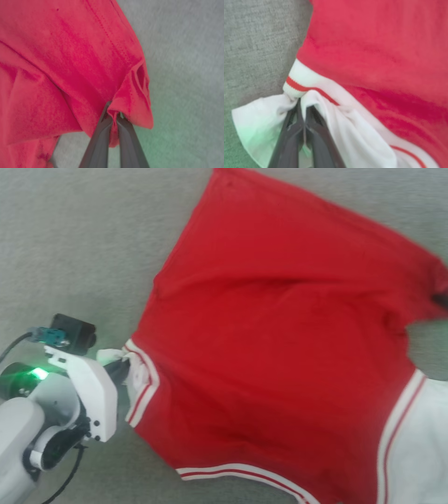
For the surface at (225, 32) and the surface at (334, 98), which is farther from the camera?
Answer:
The surface at (334, 98)
Which is farther from the spot the photo was taken from, the surface at (364, 108) or the surface at (285, 57)?
Answer:
The surface at (364, 108)
What's the distance to the surface at (330, 71) from the camera position?
Answer:
10.1cm
